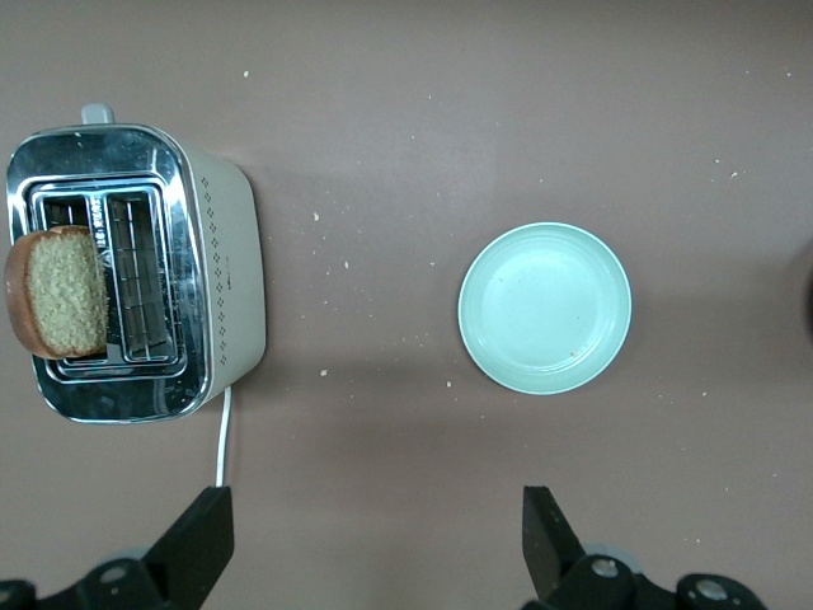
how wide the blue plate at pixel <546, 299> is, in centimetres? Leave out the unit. 20
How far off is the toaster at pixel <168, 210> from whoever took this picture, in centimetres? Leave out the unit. 39
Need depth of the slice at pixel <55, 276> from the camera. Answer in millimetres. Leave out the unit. 378
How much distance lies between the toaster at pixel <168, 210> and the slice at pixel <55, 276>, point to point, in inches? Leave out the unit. 4
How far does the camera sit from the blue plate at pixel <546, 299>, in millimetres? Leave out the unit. 572
